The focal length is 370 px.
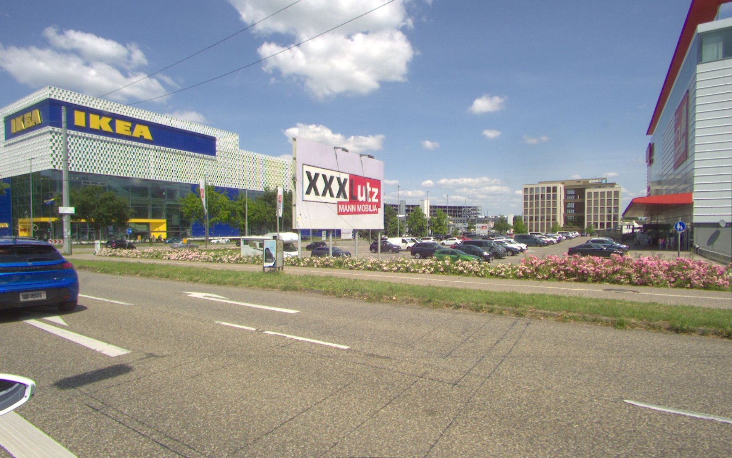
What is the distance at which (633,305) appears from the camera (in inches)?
288

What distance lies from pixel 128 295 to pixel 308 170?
10395 mm

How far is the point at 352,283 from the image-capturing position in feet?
34.4

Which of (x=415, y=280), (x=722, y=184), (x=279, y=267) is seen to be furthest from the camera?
(x=722, y=184)

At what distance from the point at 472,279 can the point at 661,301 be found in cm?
511

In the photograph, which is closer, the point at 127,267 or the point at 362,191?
the point at 127,267

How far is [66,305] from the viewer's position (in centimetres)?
715

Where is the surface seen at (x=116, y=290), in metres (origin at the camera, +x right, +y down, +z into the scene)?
(-7.06, 1.49, 10.59)

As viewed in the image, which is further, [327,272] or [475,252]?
[475,252]

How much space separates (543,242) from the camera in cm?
6143

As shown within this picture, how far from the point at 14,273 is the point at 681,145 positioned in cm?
6669

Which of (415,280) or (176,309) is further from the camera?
(415,280)

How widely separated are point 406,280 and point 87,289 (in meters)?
7.95

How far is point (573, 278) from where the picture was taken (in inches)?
450

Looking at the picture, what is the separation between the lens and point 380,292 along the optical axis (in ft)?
30.1

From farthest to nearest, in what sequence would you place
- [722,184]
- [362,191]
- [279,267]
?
[722,184] → [362,191] → [279,267]

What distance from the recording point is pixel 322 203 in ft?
63.6

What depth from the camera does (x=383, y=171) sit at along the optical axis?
2443cm

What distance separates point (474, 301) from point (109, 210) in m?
82.6

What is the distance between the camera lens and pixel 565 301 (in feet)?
25.3

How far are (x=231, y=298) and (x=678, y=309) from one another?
372 inches

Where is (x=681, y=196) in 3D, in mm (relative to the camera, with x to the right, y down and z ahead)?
(36108, -4335, 42943)

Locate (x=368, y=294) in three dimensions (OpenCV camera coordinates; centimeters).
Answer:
(6, 139, 924)
